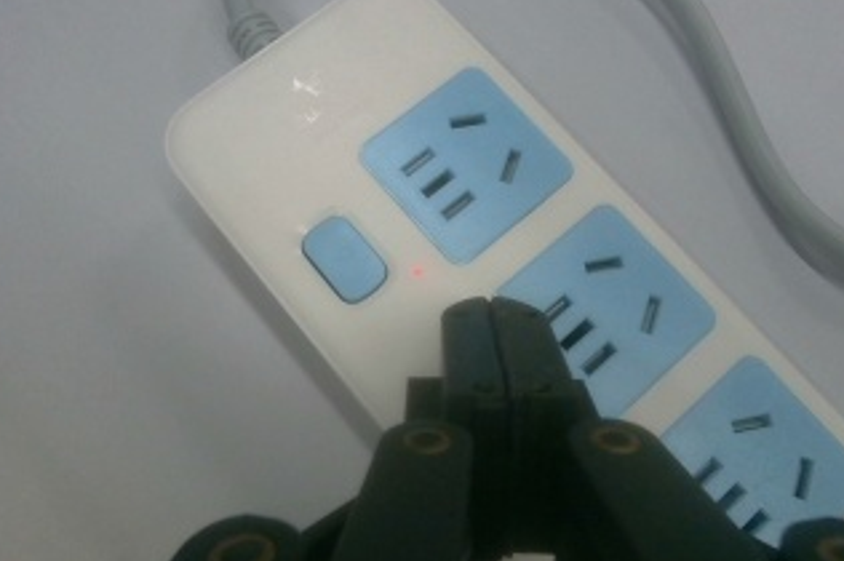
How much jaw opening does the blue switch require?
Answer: about 0.011 meters
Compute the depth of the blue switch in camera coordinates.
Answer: about 0.117 meters
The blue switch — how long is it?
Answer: about 0.018 meters
